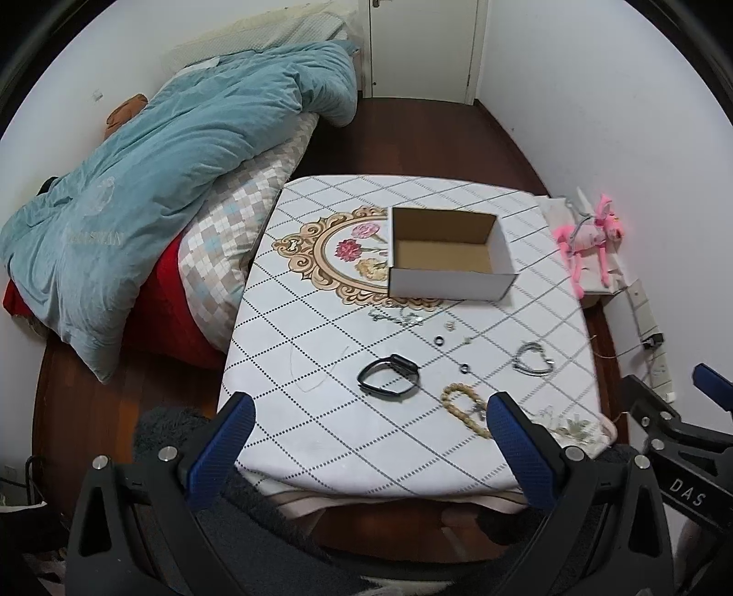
If told to leave out the narrower object, which of the black smartwatch or the white cardboard box at (451, 255) would you keep?
Options: the black smartwatch | the white cardboard box
the white cardboard box
If a camera held a short fixed distance away must tile images to capture a whole object, which of the black smartwatch or the white cardboard box at (451, 255) would need fewer tiles?
Options: the white cardboard box | the black smartwatch
the black smartwatch
